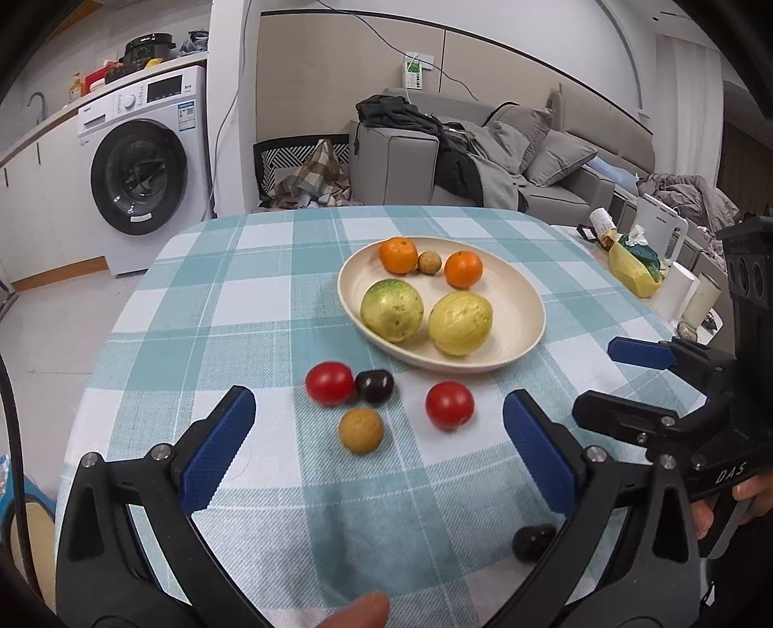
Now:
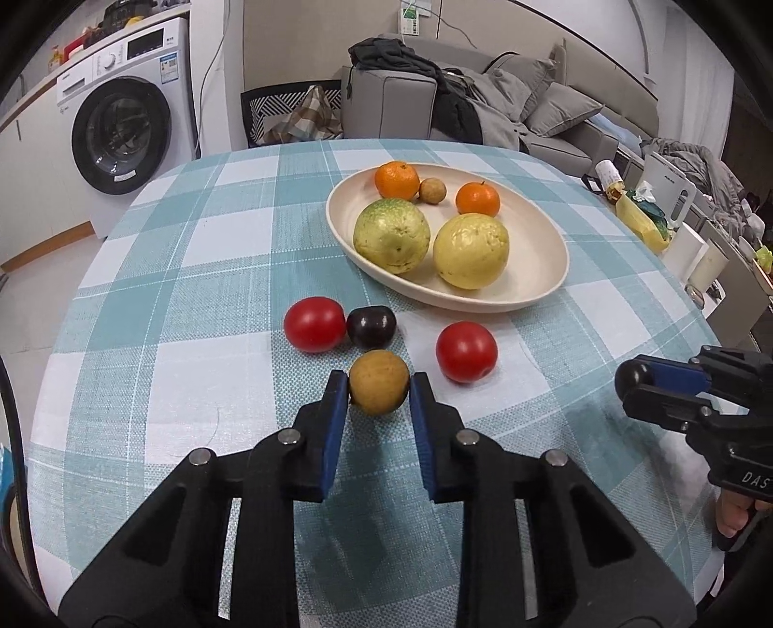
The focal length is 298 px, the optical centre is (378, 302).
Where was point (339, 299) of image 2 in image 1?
[348, 363]
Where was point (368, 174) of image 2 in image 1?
[373, 248]
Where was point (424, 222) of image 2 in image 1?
[418, 299]
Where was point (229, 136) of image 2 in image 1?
[242, 188]
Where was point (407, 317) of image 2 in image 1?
[403, 377]
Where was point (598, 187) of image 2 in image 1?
[593, 235]
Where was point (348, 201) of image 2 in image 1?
[356, 274]
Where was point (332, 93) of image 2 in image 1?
[340, 147]
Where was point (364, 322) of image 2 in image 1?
[368, 382]
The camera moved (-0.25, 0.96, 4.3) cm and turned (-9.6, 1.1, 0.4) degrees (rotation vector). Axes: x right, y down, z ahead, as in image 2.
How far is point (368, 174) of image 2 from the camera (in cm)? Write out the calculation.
In image 1: (373, 248)
Lens distortion: too large to triangulate
Depth by eye ≈ 25.8 cm
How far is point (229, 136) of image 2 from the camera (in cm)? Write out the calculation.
In image 1: (242, 188)
Lens distortion: too large to triangulate
Depth by eye ≈ 88.4 cm
